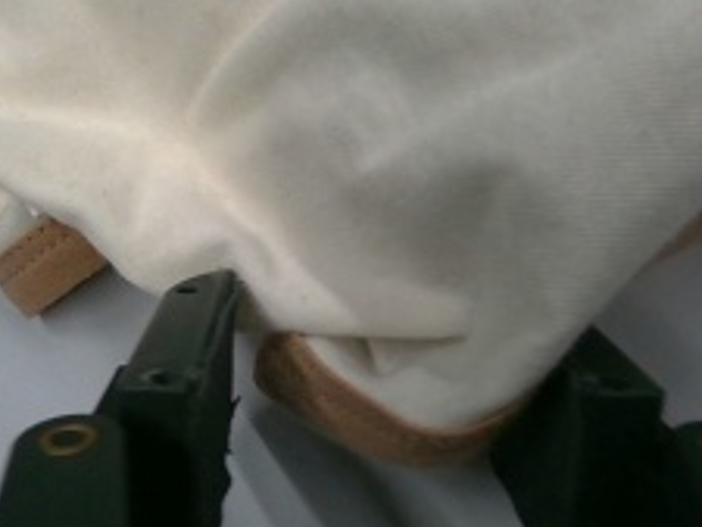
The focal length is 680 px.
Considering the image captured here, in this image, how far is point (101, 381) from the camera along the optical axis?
4.56 inches

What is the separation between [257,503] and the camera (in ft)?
0.348

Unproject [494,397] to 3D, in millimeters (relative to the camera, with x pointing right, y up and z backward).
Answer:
(16, -15, -76)

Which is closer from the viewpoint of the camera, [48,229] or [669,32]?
[669,32]

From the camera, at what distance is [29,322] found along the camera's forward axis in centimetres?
12.2

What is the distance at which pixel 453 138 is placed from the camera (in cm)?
8.1

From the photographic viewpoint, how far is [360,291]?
0.095m

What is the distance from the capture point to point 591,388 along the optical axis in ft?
0.229

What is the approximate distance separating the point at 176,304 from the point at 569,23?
53mm

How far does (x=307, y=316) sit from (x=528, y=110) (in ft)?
0.133

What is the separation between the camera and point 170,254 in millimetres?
96

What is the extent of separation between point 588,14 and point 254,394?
72 millimetres

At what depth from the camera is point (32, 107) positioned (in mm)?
108

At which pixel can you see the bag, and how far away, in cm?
(410, 88), 8.4 cm

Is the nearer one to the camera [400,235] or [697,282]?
[400,235]

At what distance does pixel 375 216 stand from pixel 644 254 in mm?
31

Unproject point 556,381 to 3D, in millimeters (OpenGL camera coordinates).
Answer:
(22, -13, -74)

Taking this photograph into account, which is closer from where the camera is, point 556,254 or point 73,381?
point 556,254
